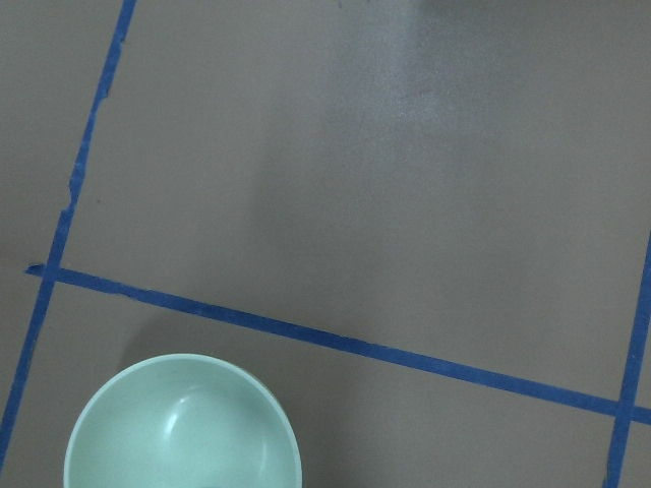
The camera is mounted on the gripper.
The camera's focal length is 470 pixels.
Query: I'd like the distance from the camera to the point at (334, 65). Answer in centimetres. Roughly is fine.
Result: It's about 33 centimetres away.
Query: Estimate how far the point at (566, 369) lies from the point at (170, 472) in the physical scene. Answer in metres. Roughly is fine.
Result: Roughly 0.27 metres.
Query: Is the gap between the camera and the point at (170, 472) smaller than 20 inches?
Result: yes
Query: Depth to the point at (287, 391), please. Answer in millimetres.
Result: Maybe 316 millimetres.
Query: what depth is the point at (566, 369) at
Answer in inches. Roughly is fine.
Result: Around 12 inches.
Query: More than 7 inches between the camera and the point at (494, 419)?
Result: yes
